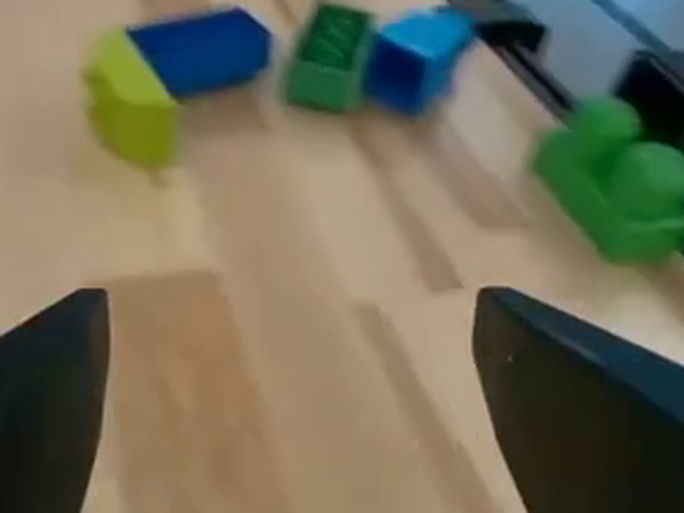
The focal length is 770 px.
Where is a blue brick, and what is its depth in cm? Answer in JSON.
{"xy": [207, 50], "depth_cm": 34.4}
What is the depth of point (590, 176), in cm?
30.1
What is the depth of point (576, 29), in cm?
228.8
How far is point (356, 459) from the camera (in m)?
0.224
